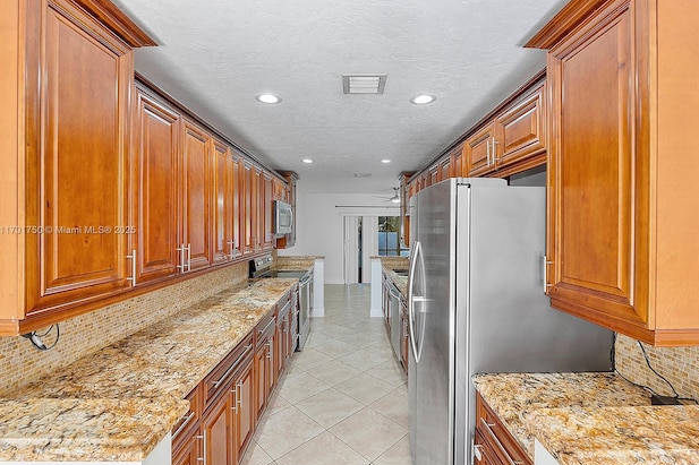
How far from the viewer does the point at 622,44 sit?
41.3 inches

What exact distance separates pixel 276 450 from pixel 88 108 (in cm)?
234

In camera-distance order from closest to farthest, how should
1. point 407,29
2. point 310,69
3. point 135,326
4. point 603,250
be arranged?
point 603,250 → point 407,29 → point 310,69 → point 135,326

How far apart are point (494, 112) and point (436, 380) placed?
164 cm

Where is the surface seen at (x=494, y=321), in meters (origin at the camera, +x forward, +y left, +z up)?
(1.57, -0.66, -0.41)

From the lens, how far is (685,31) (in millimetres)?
951

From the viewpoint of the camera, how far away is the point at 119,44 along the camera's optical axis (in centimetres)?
137

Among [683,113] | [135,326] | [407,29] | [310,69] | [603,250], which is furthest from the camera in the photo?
[135,326]

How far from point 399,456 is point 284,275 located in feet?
9.37

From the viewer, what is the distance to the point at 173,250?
6.23 ft

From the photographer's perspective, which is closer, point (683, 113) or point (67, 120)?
point (683, 113)

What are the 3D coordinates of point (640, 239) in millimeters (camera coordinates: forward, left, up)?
(978, -827, -19)

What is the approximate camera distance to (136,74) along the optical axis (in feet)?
5.14

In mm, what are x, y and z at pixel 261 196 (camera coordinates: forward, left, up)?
(3822, 967, 398)

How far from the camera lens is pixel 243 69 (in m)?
1.73

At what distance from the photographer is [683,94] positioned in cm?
95

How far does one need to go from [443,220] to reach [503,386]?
764 mm

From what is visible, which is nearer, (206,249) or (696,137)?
(696,137)

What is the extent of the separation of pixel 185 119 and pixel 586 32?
1985mm

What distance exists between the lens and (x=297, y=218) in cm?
896

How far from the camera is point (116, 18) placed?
128 cm

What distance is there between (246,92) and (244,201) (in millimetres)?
1354
